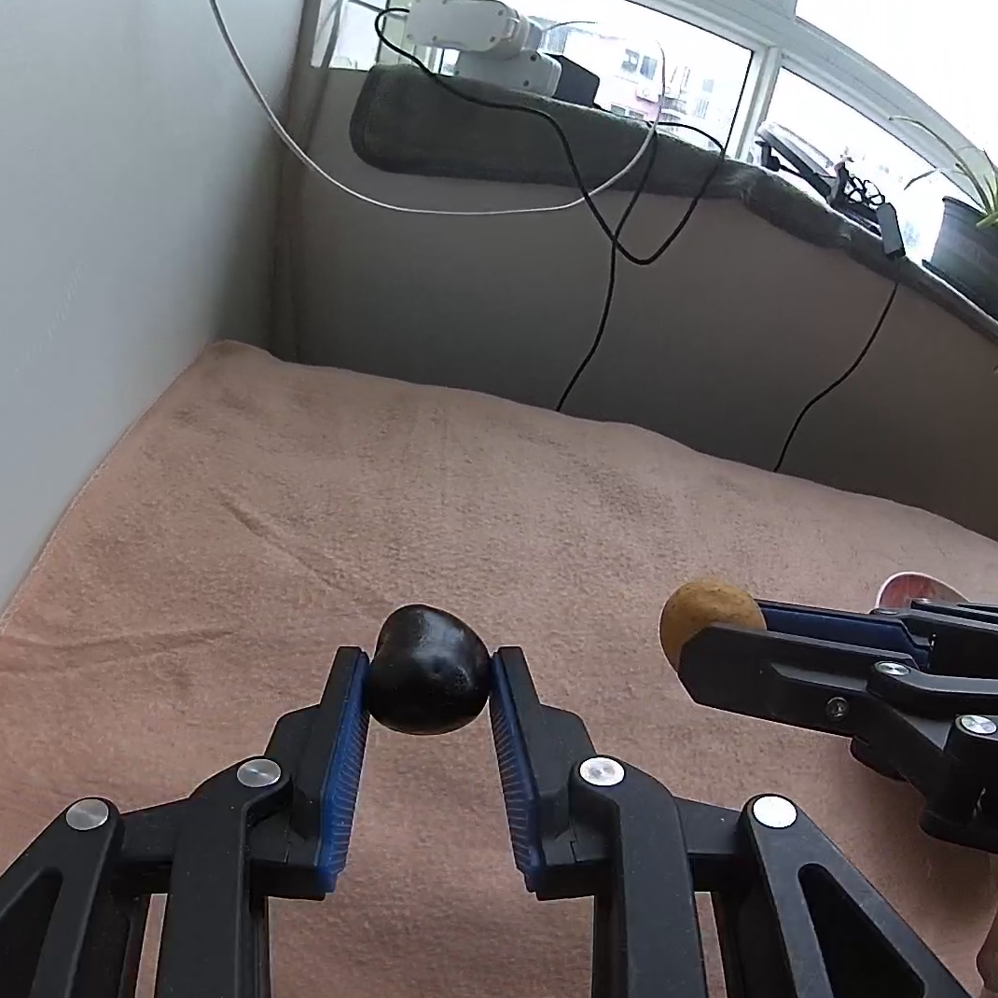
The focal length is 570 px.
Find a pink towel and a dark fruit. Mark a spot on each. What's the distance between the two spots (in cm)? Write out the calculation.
Pink towel: pixel (442, 504), depth ≈ 27.1 cm
Dark fruit: pixel (430, 672), depth ≈ 10.8 cm
Difference in the image plane ≈ 3.6 cm
Depth difference = 27.1 − 10.8 = 16.3 cm
Distance = √(difference in the image plane² + depth difference²) = √(3.6² + 16.3²) = 16.7 cm
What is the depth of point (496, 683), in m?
0.111
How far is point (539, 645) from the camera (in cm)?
22.1
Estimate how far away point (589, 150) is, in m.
0.356
